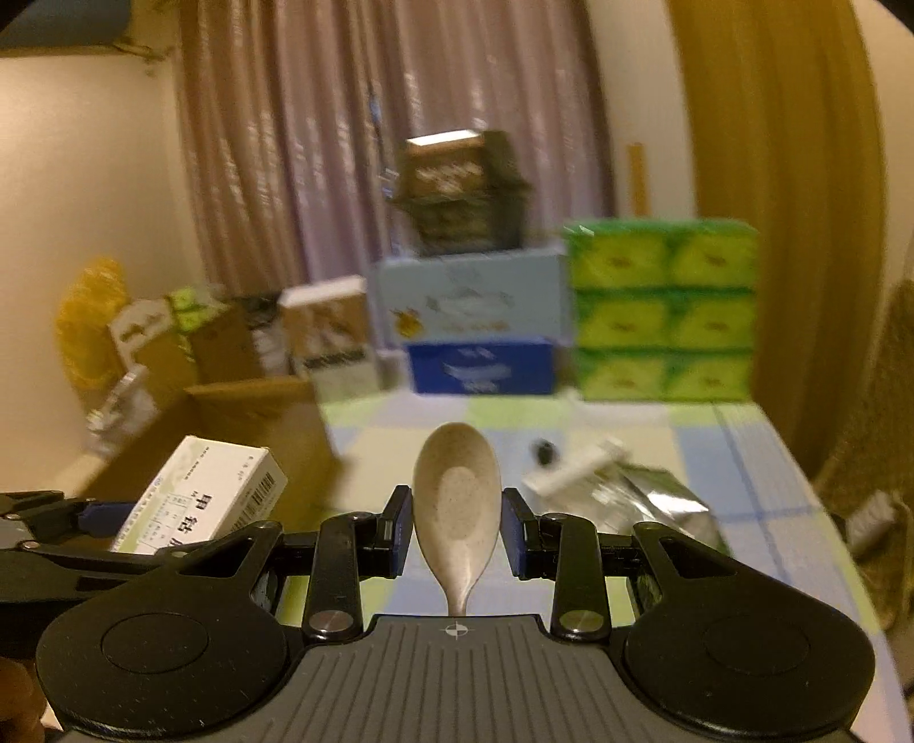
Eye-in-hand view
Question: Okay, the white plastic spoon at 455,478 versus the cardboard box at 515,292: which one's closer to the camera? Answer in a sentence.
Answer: Between the white plastic spoon at 455,478 and the cardboard box at 515,292, the one closer to the camera is the white plastic spoon.

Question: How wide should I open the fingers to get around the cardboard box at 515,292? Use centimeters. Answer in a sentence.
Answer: The cardboard box at 515,292 has a width of 12.3cm.

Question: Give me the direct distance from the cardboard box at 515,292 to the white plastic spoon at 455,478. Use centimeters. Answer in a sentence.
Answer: The estimated distance from the white plastic spoon at 455,478 to the cardboard box at 515,292 is 46.0cm.

